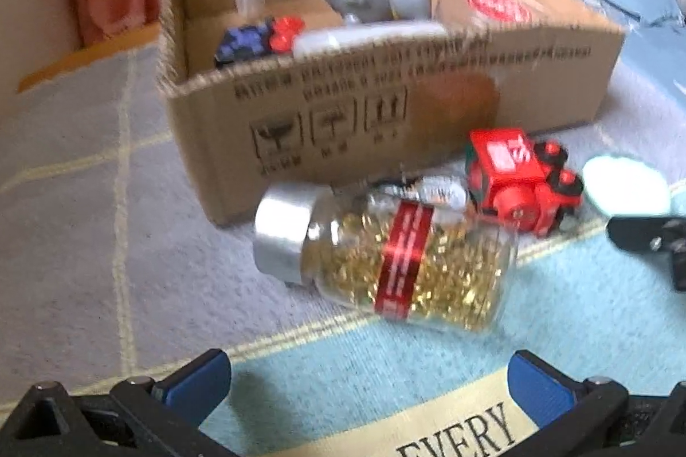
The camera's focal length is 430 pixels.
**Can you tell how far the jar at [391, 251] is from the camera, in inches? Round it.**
About 6 inches

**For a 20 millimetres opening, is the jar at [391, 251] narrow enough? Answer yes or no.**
No

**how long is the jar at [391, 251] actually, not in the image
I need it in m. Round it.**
About 0.09 metres

